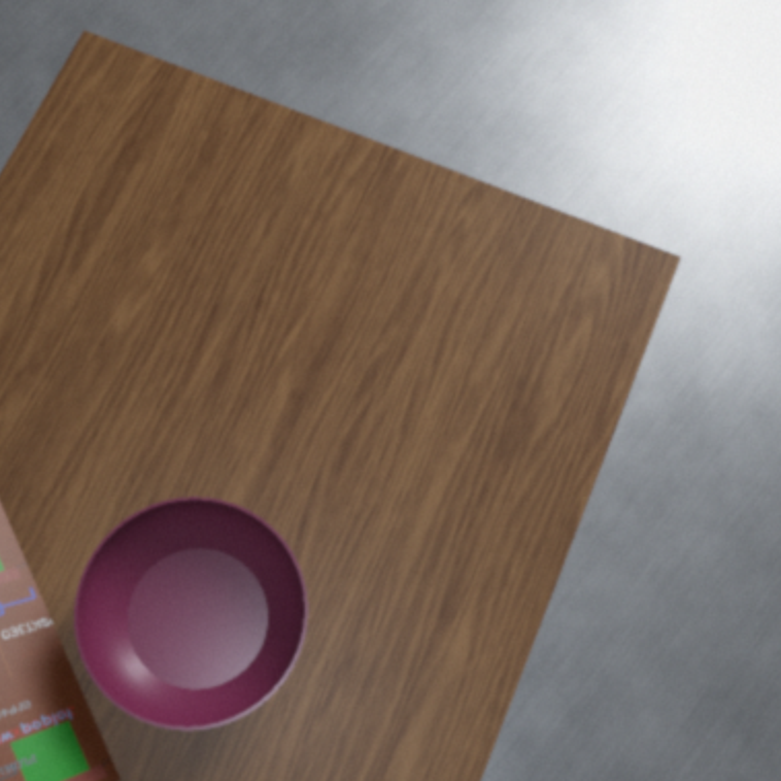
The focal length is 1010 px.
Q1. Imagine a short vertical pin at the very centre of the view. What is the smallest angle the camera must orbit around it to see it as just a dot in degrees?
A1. 21

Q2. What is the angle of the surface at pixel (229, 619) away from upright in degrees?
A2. 90

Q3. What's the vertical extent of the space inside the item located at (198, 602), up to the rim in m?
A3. 0.024

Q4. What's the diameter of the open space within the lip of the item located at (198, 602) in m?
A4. 0.102

